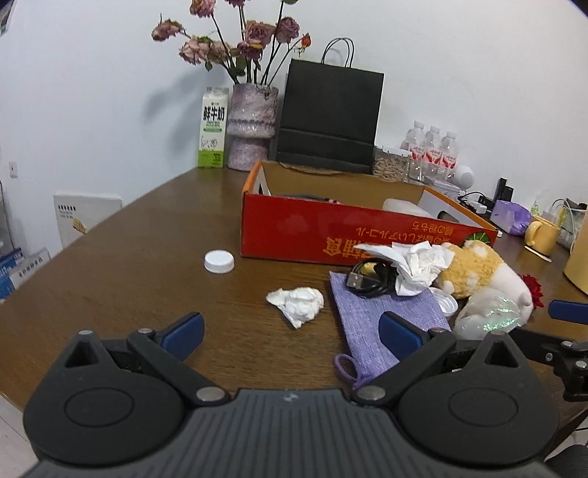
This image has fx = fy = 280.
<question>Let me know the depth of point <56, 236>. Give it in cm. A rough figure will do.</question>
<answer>95 centimeters</answer>
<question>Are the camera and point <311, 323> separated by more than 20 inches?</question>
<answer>Nope</answer>
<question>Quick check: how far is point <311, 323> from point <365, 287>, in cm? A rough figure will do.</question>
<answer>6 centimeters</answer>
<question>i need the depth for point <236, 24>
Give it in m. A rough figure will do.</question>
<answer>0.63 meters</answer>
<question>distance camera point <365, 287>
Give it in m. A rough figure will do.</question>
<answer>0.23 meters</answer>
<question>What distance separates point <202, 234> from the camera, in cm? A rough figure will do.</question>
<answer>34 centimeters</answer>
